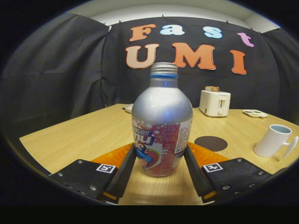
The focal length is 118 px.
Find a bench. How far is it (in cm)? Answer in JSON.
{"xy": [78, 138], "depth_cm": 24.0}
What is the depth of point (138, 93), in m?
0.875
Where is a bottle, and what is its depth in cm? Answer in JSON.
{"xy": [161, 127], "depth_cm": 9.7}
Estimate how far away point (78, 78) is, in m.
0.691
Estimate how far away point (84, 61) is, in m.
0.695
